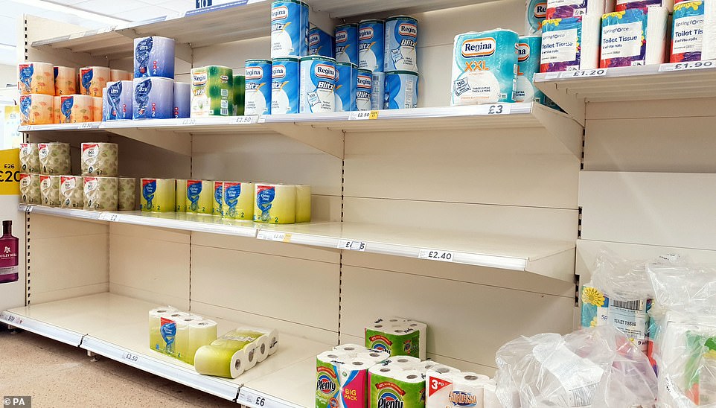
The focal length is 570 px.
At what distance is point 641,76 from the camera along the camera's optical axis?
4.86 feet

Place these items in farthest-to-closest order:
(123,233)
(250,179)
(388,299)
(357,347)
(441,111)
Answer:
(123,233), (250,179), (388,299), (357,347), (441,111)

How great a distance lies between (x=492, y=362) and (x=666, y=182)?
95 centimetres

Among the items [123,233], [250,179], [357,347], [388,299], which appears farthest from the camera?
[123,233]

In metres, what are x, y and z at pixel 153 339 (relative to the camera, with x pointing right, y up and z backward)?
(-0.94, -0.62, -2.64)

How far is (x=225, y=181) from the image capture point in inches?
118

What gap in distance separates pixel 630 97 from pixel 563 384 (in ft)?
3.24

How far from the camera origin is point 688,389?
1366 millimetres

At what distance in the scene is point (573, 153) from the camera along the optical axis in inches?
78.3

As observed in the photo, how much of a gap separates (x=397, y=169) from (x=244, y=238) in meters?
1.04

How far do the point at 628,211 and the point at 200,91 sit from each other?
1785 millimetres

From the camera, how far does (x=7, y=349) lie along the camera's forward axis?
312 centimetres

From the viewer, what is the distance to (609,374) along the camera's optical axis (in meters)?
1.47

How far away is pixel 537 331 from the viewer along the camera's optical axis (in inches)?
86.1

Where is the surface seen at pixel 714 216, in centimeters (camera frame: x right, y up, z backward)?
(111, -4, -179)

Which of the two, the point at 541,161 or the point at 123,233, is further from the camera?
the point at 123,233

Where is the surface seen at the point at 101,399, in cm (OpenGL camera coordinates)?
(-111, -85, -249)

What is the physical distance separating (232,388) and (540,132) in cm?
153

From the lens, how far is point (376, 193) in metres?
2.58

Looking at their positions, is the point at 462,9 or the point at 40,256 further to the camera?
the point at 40,256

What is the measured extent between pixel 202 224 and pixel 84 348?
1.06 metres

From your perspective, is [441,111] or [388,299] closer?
[441,111]

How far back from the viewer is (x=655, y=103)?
1912mm
